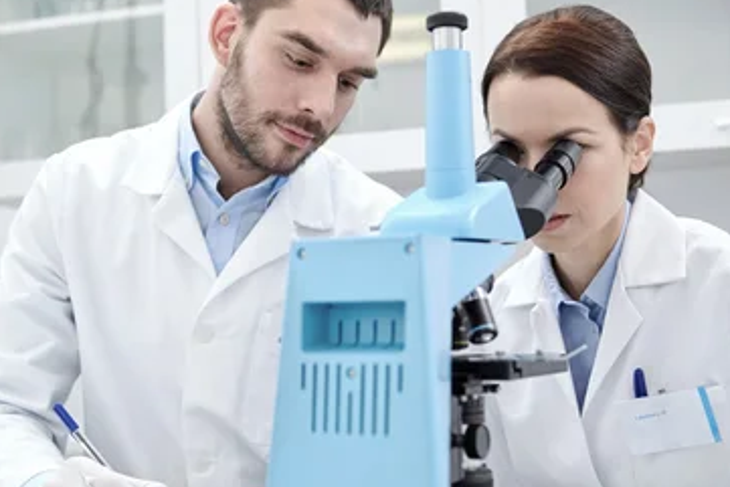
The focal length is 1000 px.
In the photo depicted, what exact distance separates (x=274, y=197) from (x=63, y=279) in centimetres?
38

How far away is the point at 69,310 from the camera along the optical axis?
1.66 metres

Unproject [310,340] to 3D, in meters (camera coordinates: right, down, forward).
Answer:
(-0.04, 0.08, 0.81)

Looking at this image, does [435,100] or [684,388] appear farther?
[684,388]

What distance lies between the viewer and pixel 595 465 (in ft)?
4.38

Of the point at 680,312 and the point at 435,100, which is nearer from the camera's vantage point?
the point at 435,100

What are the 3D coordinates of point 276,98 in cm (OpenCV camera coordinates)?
(-14, -23, 157)

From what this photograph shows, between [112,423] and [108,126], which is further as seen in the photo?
[108,126]

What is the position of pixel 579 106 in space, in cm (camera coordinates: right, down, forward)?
(28, -18, 132)

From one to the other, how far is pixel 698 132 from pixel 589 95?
859 millimetres

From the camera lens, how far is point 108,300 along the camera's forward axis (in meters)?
1.61

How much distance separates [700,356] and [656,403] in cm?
9

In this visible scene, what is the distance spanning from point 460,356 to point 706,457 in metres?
0.63

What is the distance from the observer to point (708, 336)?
1.30m

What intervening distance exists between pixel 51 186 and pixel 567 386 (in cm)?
92

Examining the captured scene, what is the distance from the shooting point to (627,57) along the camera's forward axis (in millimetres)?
1371

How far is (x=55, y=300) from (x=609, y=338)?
0.89 meters

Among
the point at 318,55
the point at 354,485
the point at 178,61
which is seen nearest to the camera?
the point at 354,485

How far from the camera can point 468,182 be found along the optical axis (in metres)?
0.84

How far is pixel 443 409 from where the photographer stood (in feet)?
2.49

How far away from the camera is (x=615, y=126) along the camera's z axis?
1364 millimetres

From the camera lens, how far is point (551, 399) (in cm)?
135

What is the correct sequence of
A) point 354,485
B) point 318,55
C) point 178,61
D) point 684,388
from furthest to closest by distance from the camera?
point 178,61 → point 318,55 → point 684,388 → point 354,485
